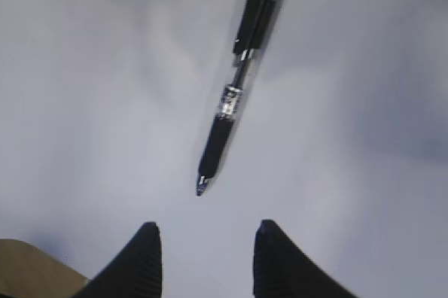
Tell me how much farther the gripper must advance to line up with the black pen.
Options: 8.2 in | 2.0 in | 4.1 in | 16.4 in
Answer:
4.1 in
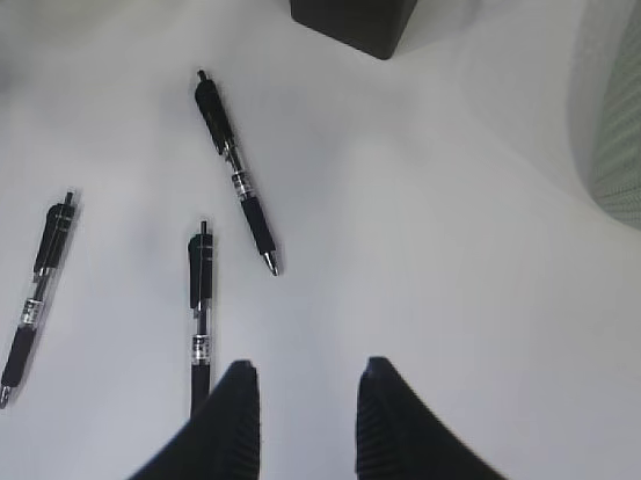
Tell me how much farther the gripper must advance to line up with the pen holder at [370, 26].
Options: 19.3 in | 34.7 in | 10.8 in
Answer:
10.8 in
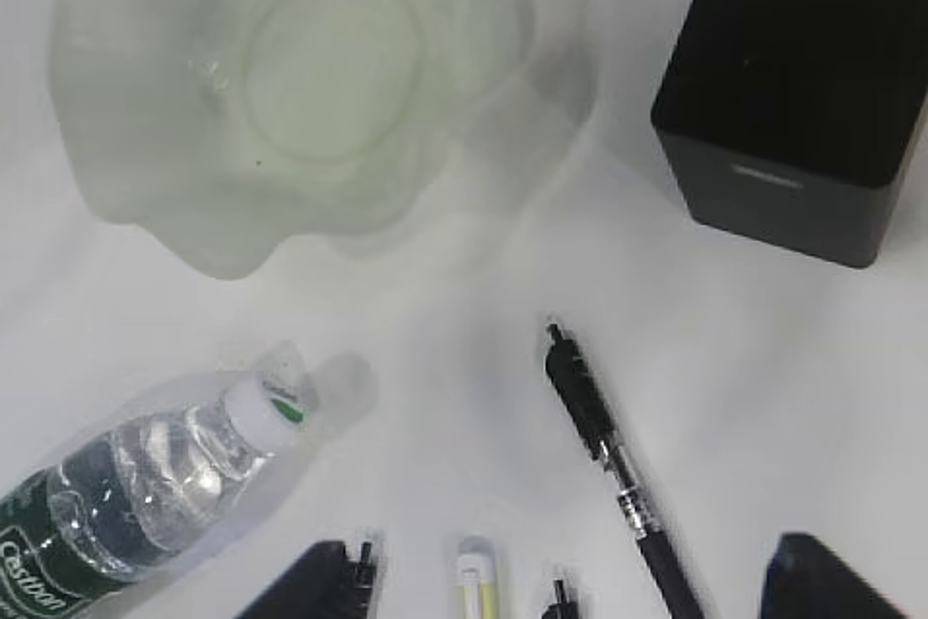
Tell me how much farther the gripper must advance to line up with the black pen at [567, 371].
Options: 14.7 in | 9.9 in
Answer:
9.9 in
